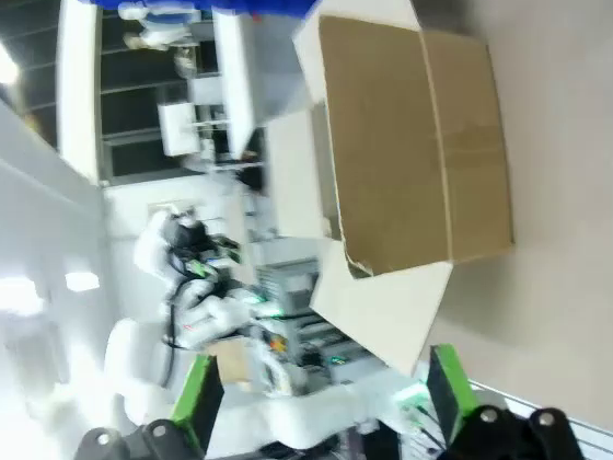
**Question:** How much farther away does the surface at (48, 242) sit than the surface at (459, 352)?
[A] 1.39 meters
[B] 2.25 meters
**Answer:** [B] 2.25 meters

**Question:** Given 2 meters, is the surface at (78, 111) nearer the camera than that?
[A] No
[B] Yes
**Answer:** [A] No

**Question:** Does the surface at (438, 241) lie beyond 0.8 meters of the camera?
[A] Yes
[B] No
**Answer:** [B] No

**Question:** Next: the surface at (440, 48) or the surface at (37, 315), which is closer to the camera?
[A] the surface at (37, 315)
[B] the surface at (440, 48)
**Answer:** [B] the surface at (440, 48)

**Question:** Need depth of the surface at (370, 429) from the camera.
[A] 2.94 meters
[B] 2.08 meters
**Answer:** [B] 2.08 meters

